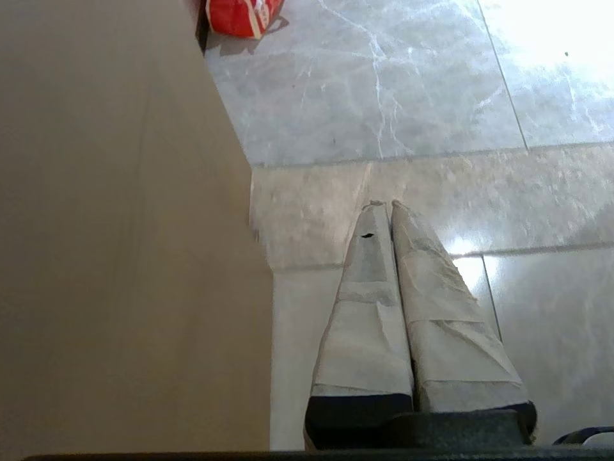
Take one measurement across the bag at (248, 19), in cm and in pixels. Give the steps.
Physical size ≈ 17.0 cm
Edge pixels: (208, 19), (270, 19)
Size in the image = 270 - 208 = 62 px
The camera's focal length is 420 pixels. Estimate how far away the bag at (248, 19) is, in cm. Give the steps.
Depth = focal length · physical size / size in the image = 420 · 17.0 / 62 = 115.2 cm
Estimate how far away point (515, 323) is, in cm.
73.7
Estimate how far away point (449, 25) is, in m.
1.131
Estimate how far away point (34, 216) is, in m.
0.225
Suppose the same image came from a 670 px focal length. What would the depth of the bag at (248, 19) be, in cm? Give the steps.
Depth = focal length · physical size / size in the image = 670 · 17.0 / 62 = 183.7 cm
